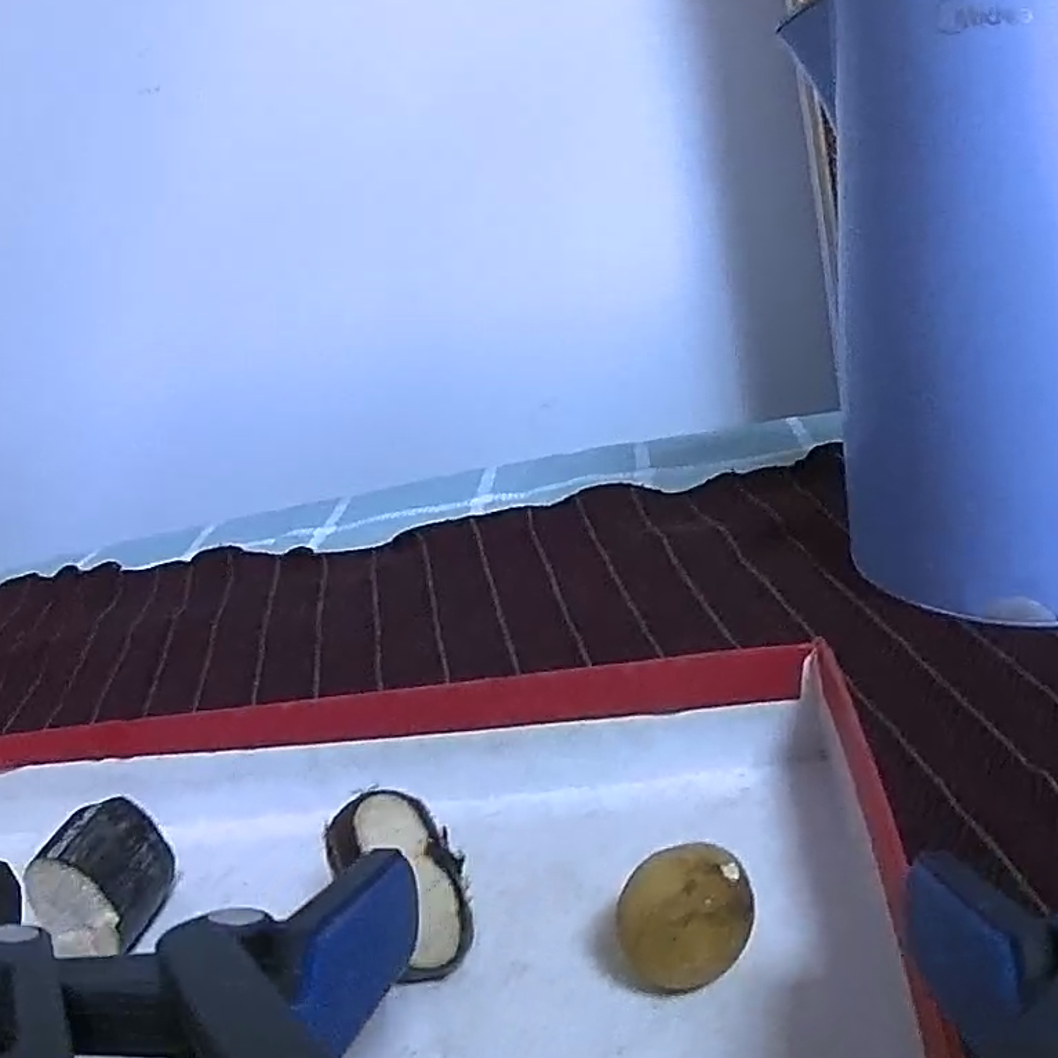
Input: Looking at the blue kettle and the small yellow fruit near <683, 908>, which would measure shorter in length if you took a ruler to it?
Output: the small yellow fruit
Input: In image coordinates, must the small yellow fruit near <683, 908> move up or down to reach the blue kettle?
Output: up
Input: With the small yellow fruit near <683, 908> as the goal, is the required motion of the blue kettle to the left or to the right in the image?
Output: left
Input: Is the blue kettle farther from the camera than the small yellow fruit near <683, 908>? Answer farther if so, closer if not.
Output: farther
